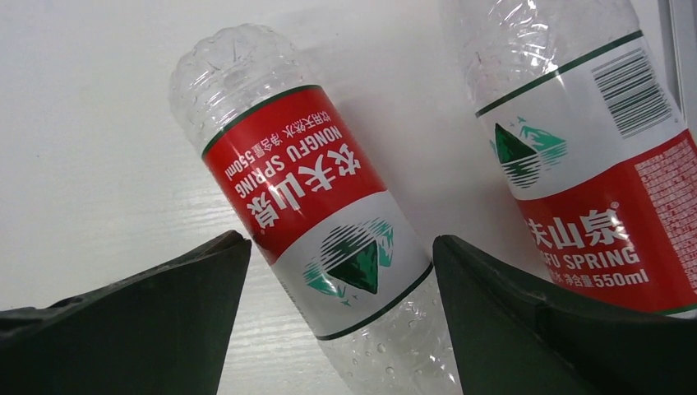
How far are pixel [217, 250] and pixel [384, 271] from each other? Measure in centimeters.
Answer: approximately 5.7 centimeters
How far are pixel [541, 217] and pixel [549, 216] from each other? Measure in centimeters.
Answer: approximately 0.4 centimeters
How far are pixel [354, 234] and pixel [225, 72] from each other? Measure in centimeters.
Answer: approximately 7.7 centimeters
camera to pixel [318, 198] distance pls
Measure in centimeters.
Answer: approximately 12.4 centimeters
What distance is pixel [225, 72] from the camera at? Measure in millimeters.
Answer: approximately 132 millimeters
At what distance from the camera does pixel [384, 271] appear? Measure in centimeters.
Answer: approximately 12.5 centimeters
